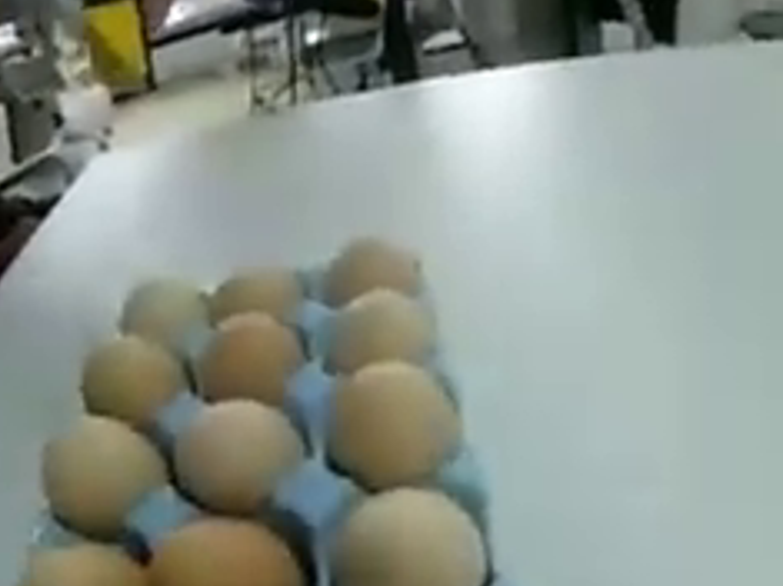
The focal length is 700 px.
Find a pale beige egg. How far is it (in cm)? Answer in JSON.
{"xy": [394, 421], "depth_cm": 19.3}
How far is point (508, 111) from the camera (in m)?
0.553
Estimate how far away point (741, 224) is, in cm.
35.2
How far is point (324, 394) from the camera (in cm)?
22.3
